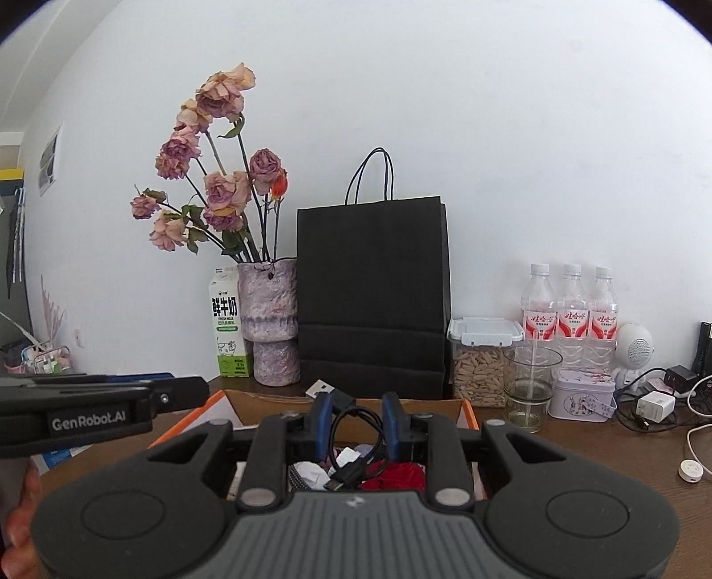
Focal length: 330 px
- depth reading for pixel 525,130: 47 cm
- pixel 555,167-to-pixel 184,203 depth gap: 30 cm
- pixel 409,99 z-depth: 52 cm
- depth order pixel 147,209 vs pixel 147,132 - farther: pixel 147,132
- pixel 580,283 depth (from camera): 47 cm
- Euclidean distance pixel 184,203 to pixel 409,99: 62 cm
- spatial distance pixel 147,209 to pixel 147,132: 48 cm
